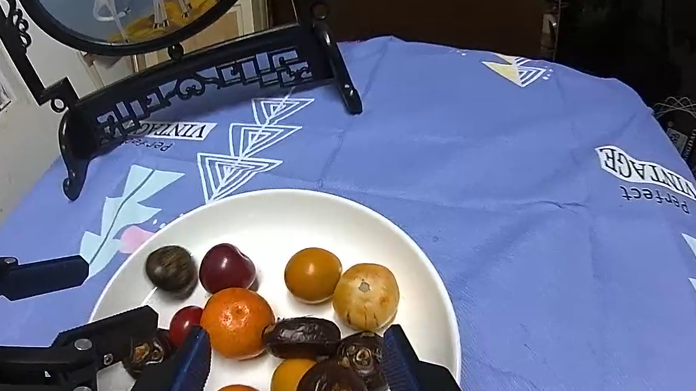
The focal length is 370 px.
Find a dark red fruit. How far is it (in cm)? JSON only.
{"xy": [224, 267], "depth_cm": 24.0}
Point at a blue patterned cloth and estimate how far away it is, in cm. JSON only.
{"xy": [561, 219], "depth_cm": 24.7}
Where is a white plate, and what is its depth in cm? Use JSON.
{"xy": [273, 222], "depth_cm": 28.6}
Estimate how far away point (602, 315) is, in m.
0.192
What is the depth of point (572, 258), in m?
0.225
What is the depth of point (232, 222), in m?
0.290
